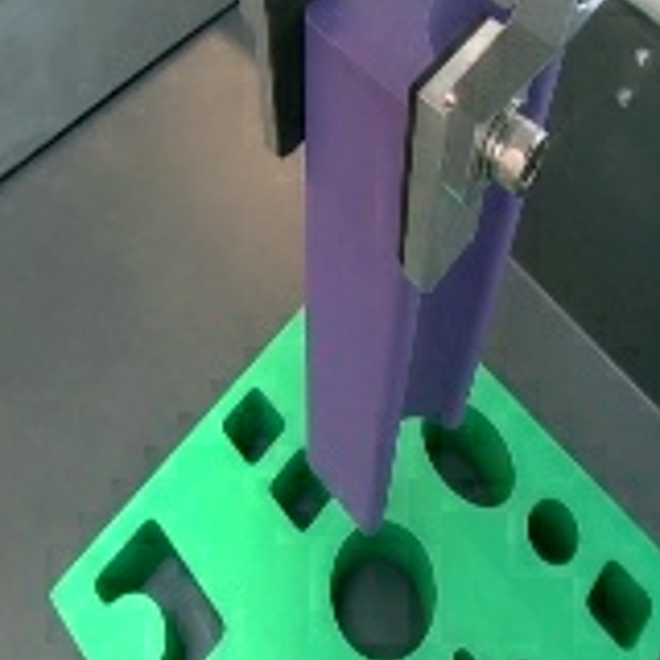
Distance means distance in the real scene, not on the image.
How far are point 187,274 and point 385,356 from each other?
12.04 inches

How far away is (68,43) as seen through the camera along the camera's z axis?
1.627 feet

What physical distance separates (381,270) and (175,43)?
1.460 ft

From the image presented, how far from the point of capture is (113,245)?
46.2 cm

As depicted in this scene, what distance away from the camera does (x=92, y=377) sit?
42.2 centimetres

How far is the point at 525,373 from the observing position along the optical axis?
1.383 feet

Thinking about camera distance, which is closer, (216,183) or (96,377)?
(96,377)

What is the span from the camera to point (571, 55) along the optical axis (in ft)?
1.191

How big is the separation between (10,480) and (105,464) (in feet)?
0.189

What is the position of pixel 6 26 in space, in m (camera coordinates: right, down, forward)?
(-0.241, -0.170, 0.472)

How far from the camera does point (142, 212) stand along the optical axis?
47.4 cm

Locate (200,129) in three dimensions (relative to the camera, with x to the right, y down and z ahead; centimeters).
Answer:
(-10.2, -11.9, 50.6)

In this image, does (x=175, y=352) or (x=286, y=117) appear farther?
(x=175, y=352)

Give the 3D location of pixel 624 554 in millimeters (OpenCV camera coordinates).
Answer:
(149, 85, 326)

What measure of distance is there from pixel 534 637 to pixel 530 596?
1.5 cm

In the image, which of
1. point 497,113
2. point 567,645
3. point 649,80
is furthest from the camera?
point 649,80

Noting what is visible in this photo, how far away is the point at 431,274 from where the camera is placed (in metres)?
0.133

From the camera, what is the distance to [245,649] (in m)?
0.310

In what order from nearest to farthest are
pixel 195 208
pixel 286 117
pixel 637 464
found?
pixel 286 117, pixel 637 464, pixel 195 208

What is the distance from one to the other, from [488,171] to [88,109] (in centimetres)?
46.1

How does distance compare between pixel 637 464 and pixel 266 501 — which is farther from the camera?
pixel 637 464

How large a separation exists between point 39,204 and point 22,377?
10.9 centimetres

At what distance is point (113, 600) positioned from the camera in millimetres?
344
